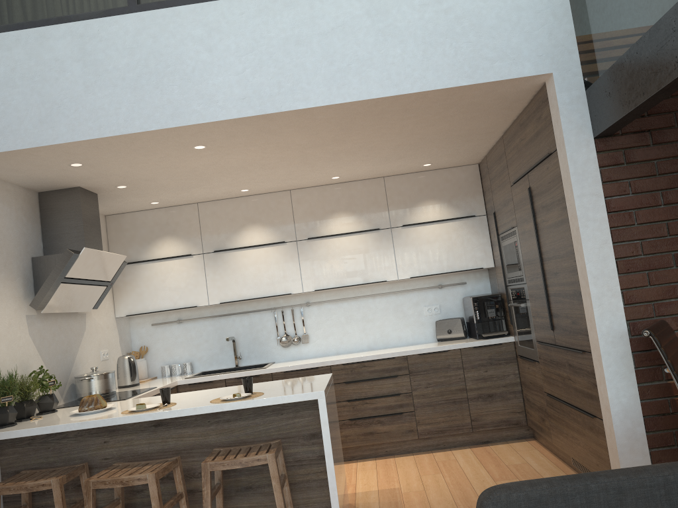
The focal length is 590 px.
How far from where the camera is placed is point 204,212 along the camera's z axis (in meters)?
5.37

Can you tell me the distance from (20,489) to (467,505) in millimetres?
2484

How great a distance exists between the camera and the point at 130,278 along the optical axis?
5345 mm

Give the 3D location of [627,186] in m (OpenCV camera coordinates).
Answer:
(1.55, -0.37, 3.16)

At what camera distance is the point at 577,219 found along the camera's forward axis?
316 centimetres

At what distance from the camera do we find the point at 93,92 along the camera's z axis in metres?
3.33

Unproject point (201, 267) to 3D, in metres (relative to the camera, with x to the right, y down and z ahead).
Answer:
(-1.25, 0.12, 5.33)

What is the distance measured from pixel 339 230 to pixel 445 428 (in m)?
1.92

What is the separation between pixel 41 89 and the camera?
335cm

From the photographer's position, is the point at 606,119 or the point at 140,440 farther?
the point at 140,440

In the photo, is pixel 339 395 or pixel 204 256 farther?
pixel 204 256

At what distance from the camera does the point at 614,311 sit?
311 cm

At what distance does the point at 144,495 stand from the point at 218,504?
48 cm

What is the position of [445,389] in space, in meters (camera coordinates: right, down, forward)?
(0.88, 1.13, 4.88)

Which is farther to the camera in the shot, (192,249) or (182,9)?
(192,249)

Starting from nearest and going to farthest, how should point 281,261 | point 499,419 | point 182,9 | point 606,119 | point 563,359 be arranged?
point 606,119 → point 182,9 → point 563,359 → point 499,419 → point 281,261

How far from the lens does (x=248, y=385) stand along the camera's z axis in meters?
3.36

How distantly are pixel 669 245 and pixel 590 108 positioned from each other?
844 millimetres

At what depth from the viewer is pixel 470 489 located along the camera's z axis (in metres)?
3.81

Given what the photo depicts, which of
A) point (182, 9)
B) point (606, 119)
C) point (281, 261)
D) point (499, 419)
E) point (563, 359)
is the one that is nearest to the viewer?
point (606, 119)

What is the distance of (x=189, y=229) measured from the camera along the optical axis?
536 centimetres

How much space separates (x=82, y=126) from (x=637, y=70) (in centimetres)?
287

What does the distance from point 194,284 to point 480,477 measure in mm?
2904
